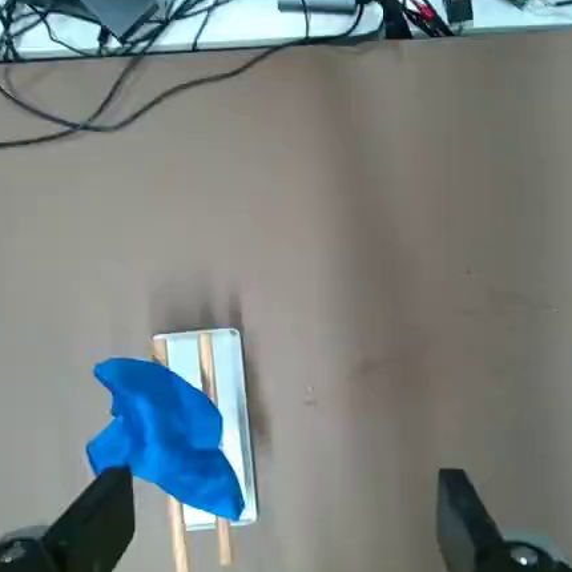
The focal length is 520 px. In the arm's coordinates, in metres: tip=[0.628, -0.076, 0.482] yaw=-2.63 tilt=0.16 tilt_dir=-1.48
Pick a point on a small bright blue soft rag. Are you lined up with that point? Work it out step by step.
Small bright blue soft rag: at (164, 434)
Where the gripper would land: (290, 358)
Offset right in the image ≈ -0.112 m
Offset up in the image ≈ -0.054 m
Image right, in the arm's axes = (cos(yaw), sin(yaw)) = (cos(-2.63), sin(-2.63)) = (-0.872, -0.490)
Image up, in the arm's axes = (-sin(yaw), cos(yaw)) = (0.490, -0.872)
Move = offset right × image right + offset up × image up = -0.112 × (-0.872, -0.490) + (-0.054) × (0.490, -0.872) = (0.071, 0.102) m
Target = tip + move = (0.628, -0.076) + (0.071, 0.102) = (0.699, 0.026) m
Distance to move = √(0.071² + 0.102²) = 0.124 m
Lined up (within 0.02 m)? 0.124 ≥ 0.02, so no
